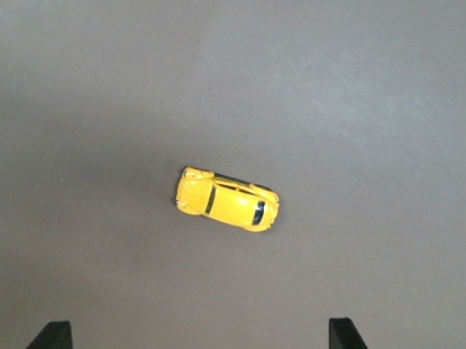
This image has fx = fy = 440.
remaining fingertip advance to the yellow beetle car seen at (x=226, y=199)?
26.5 centimetres
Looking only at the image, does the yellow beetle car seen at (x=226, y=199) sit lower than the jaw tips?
no
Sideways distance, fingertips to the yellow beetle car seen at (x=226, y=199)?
right 0.9 centimetres
